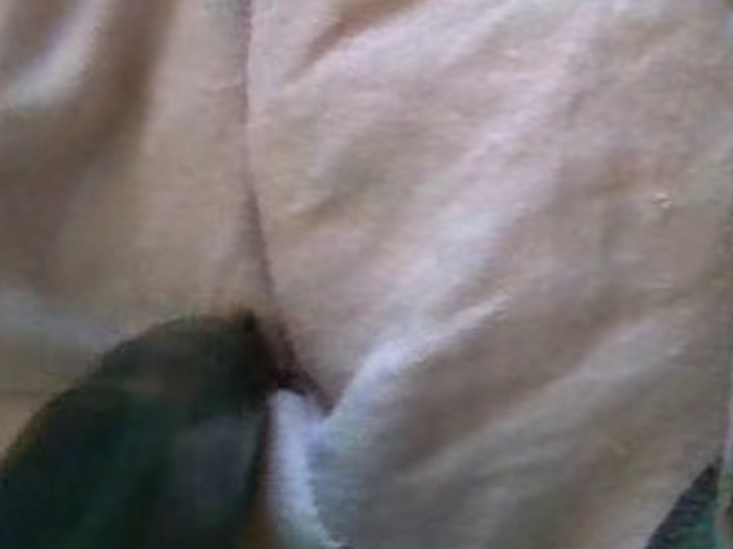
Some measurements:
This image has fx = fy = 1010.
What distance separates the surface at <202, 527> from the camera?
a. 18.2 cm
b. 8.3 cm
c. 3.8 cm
b

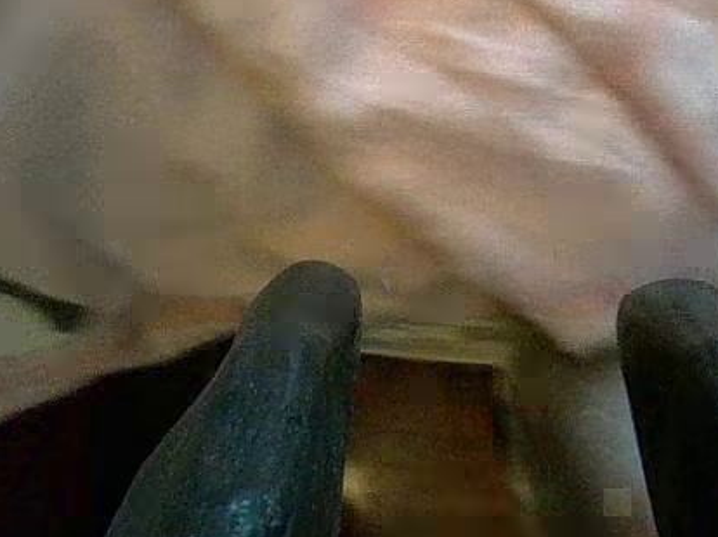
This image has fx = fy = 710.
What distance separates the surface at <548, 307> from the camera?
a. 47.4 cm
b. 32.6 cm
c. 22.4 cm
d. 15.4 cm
d

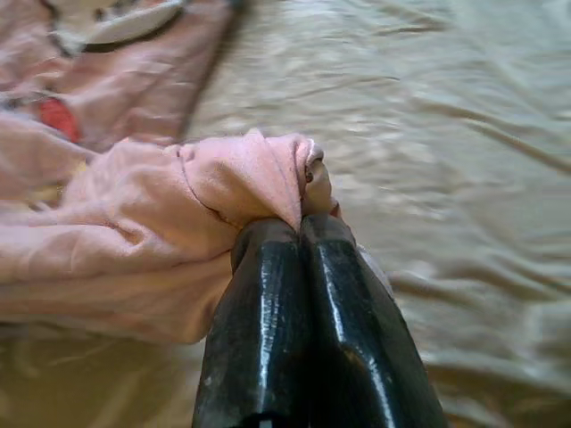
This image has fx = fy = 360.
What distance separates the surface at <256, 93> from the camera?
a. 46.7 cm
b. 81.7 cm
a

